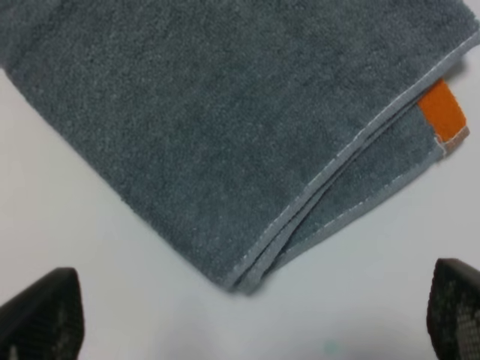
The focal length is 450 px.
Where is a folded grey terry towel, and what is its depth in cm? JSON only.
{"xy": [226, 127], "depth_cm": 23.0}
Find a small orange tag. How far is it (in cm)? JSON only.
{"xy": [442, 112], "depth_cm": 23.5}
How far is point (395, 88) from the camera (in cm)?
22.7
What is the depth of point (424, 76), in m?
0.225
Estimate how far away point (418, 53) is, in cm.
22.4
